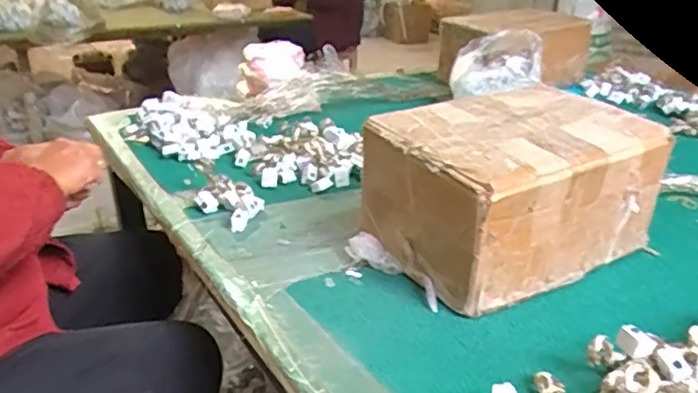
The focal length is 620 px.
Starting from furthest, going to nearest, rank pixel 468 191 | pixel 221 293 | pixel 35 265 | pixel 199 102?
pixel 199 102, pixel 35 265, pixel 221 293, pixel 468 191

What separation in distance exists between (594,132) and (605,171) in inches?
2.18

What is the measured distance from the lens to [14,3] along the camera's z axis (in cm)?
170.9

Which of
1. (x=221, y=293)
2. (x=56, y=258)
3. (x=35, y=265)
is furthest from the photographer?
(x=56, y=258)

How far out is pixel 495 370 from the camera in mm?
514

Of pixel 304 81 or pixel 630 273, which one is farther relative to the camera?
pixel 304 81

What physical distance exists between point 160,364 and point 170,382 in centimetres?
2.4

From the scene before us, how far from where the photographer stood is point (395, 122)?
0.640 meters

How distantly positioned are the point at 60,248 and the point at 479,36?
34.19 inches

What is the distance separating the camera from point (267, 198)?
83.8cm

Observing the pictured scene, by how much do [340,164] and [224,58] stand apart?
5.726 ft

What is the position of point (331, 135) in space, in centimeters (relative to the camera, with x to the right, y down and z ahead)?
(-2.5, -9.1, 91.6)

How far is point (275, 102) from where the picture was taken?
1.103 meters

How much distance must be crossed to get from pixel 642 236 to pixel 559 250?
0.491 ft

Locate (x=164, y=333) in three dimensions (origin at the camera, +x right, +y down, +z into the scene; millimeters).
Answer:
(-222, 165, 742)

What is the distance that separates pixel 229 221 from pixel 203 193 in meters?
0.060

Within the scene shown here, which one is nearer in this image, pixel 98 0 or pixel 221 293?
pixel 221 293

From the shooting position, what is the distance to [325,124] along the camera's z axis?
3.089 ft

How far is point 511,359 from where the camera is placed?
1.735 feet

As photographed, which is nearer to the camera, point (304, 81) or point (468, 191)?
point (468, 191)

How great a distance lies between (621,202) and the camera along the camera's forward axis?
63.2cm

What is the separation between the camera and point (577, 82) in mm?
1326

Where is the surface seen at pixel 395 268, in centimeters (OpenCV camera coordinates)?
(5.0, 7.7, 65.2)
